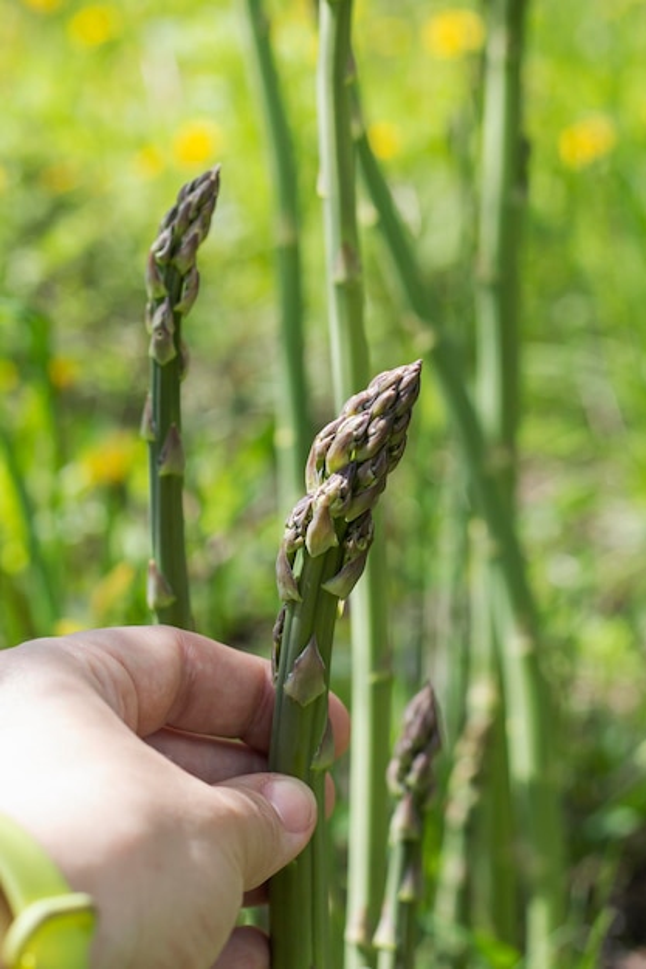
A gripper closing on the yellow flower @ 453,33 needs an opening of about 3.6 cm.
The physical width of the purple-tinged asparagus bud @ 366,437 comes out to 1.5 cm.
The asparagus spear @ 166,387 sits 41.9 cm from the camera.
